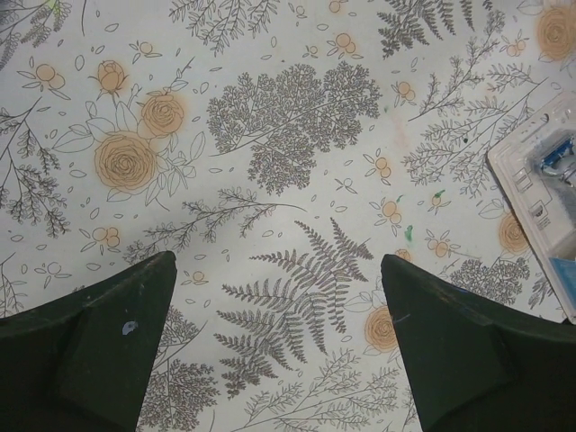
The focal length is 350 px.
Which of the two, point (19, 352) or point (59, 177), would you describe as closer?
point (19, 352)

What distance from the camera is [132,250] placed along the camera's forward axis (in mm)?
243

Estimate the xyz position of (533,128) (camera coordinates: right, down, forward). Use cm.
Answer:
(21.9, -7.9, 30.3)

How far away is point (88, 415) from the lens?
8.4 centimetres

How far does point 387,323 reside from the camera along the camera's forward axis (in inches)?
11.50

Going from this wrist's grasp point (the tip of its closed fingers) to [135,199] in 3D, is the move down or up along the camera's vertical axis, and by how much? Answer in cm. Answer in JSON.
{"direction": "up", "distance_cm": 3.2}

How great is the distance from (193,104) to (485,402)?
0.752 ft

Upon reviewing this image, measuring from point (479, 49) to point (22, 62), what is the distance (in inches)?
13.08

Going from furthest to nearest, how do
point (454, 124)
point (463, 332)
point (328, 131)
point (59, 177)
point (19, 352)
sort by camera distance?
1. point (454, 124)
2. point (328, 131)
3. point (59, 177)
4. point (463, 332)
5. point (19, 352)

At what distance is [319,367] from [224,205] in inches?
5.91

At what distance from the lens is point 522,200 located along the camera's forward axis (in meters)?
0.307

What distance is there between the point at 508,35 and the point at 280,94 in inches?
7.96

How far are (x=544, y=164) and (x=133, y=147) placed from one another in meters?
0.333

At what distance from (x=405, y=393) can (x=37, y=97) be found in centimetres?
35.7

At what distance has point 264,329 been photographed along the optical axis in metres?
0.270

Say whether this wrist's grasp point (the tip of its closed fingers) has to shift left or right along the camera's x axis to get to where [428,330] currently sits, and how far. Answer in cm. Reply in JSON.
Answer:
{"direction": "right", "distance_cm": 4.5}

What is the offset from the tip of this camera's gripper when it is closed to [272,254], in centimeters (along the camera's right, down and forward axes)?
(-0.5, 0.8, 11.5)

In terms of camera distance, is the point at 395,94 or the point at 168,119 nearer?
the point at 168,119

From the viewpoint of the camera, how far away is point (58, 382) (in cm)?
7.2

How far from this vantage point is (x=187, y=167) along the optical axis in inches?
9.65

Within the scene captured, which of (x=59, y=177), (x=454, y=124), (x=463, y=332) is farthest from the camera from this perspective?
(x=454, y=124)

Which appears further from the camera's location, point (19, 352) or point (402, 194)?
point (402, 194)

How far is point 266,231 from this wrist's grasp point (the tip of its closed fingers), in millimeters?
113

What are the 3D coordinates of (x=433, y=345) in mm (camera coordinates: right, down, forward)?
(43, 36, 100)

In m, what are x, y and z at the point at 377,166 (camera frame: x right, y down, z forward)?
(0.075, -0.041, 0.275)

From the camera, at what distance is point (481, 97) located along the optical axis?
28.9cm

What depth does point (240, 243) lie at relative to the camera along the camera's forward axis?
25.9cm
